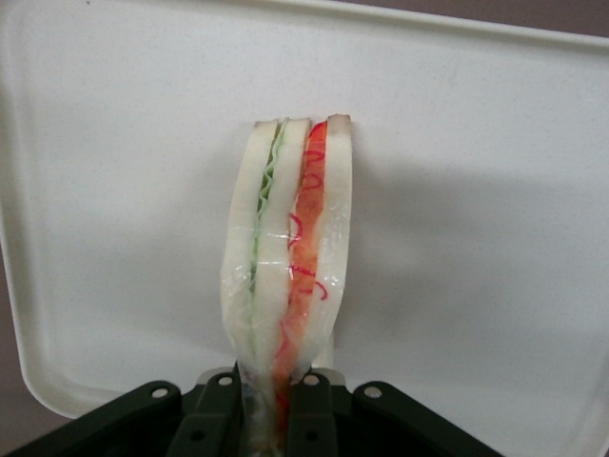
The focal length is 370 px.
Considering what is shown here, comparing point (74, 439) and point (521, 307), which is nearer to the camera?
point (74, 439)

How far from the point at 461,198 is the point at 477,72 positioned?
61mm

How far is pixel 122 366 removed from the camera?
0.25 m

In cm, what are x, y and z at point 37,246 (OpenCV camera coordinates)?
(-16.3, 0.8, 22.2)

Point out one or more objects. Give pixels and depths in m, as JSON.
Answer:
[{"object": "tray", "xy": [476, 191], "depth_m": 0.193}, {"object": "sandwich", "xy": [285, 268], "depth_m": 0.121}]

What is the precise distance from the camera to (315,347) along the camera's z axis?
0.383ft

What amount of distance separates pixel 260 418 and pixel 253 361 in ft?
0.06

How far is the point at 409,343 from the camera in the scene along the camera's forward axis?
0.23m

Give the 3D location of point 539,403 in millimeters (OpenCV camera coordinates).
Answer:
(147, 108, 233)

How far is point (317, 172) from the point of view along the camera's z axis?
148 millimetres

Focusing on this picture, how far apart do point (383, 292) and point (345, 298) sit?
2.2cm

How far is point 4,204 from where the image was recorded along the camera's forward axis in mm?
210

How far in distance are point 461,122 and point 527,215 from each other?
0.06 metres

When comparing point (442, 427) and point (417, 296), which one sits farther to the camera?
point (417, 296)

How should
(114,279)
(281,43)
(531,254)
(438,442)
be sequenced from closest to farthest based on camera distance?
(438,442) → (281,43) → (531,254) → (114,279)

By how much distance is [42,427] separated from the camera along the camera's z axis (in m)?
0.27

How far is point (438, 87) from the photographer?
0.18m

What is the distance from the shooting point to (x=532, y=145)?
183 mm
